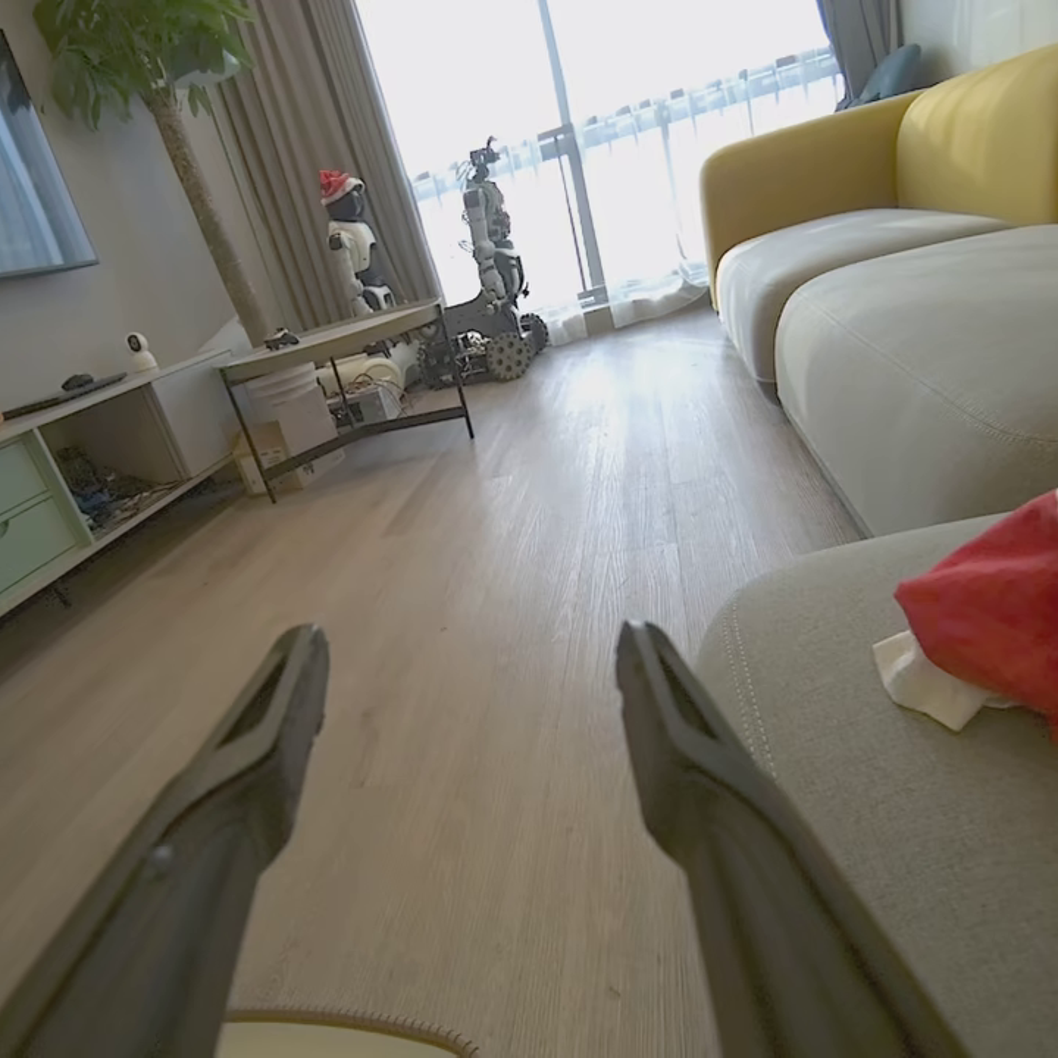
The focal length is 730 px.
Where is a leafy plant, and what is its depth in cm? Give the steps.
Pixel: (131, 46)
Edge pixels: (53, 63), (249, 63)
Apparent size = 249 - 53 = 196 px
Physical size ~ 70.9 cm
Depth = focal length * physical size / apparent size = 730 * 70.9 / 196 = 264.1 cm
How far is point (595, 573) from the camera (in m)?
1.30
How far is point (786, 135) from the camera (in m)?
2.41
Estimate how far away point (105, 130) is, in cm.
272.5
